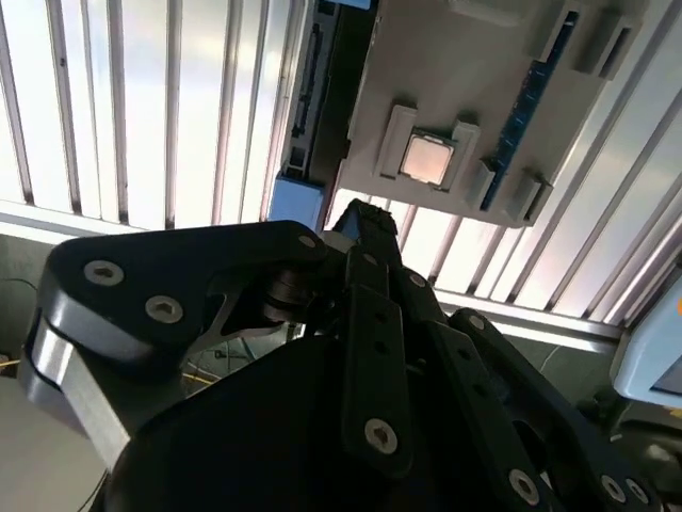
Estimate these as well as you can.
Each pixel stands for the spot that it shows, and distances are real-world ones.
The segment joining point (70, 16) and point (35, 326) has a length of 30 cm.
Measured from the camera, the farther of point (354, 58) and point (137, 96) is point (137, 96).
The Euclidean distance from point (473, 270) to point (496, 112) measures 14 cm.
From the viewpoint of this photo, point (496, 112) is 30 cm away.
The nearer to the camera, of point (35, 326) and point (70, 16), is point (35, 326).
